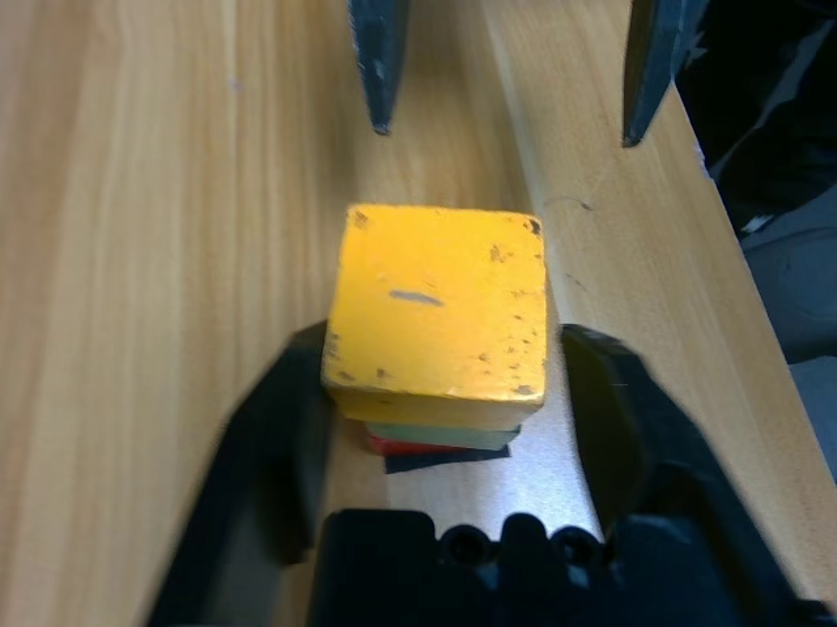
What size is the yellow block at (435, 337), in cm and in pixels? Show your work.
True size ≈ 4.3 cm
Edges: (430, 424), (444, 209)
Size in the image = √((444 − 430)² + (424 − 209)²) = 215 px
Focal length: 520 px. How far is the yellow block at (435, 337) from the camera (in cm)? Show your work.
Distance from the camera = focal length × true size ÷ size in the image = 520 × 4.3 ÷ 215 = 10.4 cm
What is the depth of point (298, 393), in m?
0.087
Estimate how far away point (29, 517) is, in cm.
18.9
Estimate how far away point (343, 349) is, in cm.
9.3
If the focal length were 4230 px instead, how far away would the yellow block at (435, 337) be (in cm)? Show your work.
Distance from the camera = focal length × true size ÷ size in the image = 4230 × 4.3 ÷ 215 = 84.6 cm
